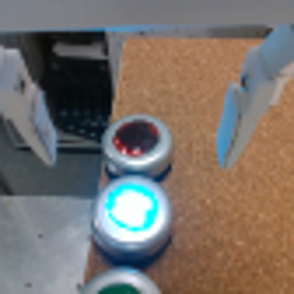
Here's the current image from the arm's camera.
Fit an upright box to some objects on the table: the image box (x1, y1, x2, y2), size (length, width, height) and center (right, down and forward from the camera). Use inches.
glowing blue push button: [94, 175, 172, 259], [2.5, 2.4, 1.7], [-0.4, 2.4, 12.2] in

